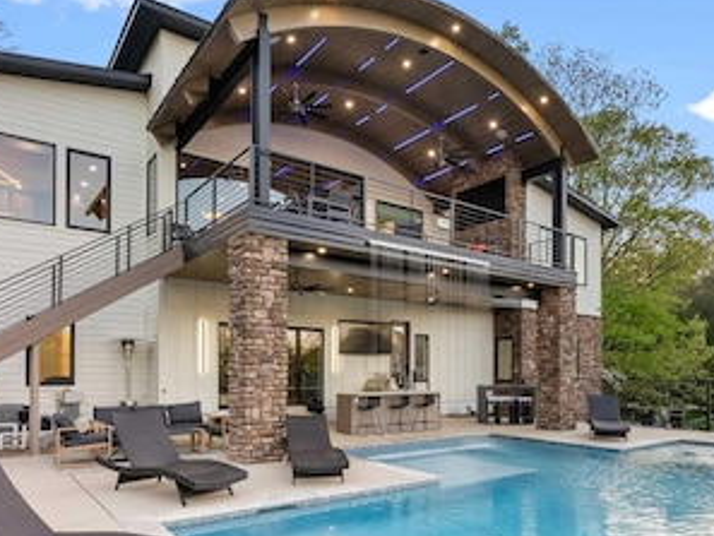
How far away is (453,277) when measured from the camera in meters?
14.0

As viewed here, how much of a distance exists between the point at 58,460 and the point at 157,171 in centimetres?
640

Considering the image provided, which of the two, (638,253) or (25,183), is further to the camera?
(638,253)

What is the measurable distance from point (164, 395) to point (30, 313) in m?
2.92

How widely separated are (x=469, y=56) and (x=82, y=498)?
1066 centimetres

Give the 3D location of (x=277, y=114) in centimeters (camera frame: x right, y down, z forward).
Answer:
(-180, -346, 1481)

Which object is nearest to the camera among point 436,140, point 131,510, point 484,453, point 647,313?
point 131,510

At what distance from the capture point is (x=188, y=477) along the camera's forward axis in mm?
6438

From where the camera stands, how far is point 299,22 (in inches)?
424

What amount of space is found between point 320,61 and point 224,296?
5.42 metres

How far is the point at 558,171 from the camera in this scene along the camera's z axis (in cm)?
1499

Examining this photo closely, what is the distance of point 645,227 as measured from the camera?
22286 millimetres

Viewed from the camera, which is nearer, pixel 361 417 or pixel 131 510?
pixel 131 510

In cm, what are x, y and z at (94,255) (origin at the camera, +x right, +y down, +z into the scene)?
(-526, -14, 1261)

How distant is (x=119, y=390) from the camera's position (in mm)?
12389

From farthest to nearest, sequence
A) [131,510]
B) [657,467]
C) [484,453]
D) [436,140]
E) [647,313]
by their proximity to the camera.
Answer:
1. [647,313]
2. [436,140]
3. [484,453]
4. [657,467]
5. [131,510]

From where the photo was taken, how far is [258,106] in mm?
10021

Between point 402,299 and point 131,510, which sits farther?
point 402,299

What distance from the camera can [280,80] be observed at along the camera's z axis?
43.7 ft

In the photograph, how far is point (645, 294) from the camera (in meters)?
21.1

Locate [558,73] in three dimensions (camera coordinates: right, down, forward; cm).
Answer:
(752, -700, 2305)

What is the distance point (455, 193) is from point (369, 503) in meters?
11.6

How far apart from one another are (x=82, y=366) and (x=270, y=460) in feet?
16.8
